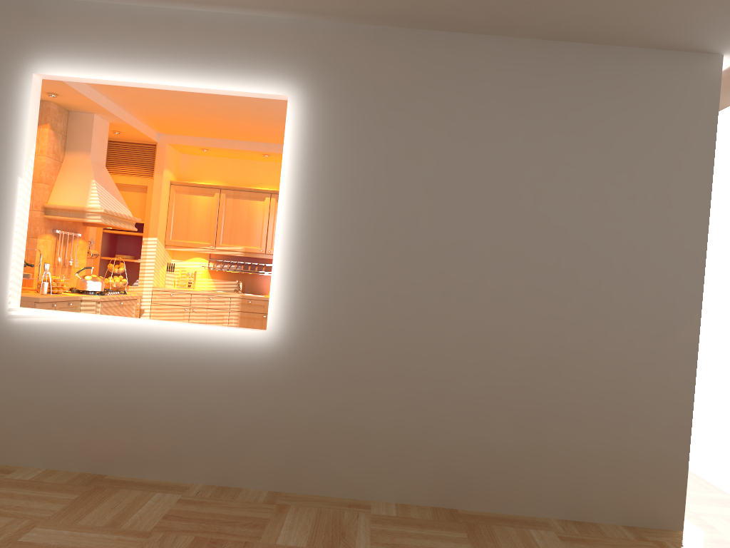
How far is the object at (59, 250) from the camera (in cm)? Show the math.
Opposite edges: (61, 232), (59, 265)
True size ~ 31.4 cm
Size in the image = sqrt((61 - 59)**2 + (265 - 232)**2) = 33 px
Focal length ~ 630 px
Distance = focal length * true size / size in the image = 630 * 31.4 / 33 = 599.5 cm
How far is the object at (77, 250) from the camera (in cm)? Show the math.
Opposite edges: (79, 233), (76, 266)
True size ~ 33.7 cm
Size in the image = sqrt((79 - 76)**2 + (266 - 233)**2) = 33 px
Distance = focal length * true size / size in the image = 630 * 33.7 / 33 = 643.4 cm
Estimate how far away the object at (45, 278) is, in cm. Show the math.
Opposite edges: (48, 263), (44, 295)
True size ~ 26.8 cm
Size in the image = sqrt((48 - 44)**2 + (295 - 263)**2) = 32 px
Distance = focal length * true size / size in the image = 630 * 26.8 / 32 = 527.6 cm
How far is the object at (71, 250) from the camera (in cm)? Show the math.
Opposite edges: (72, 232), (70, 265)
True size ~ 33.3 cm
Size in the image = sqrt((72 - 70)**2 + (265 - 232)**2) = 33 px
Distance = focal length * true size / size in the image = 630 * 33.3 / 33 = 635.7 cm
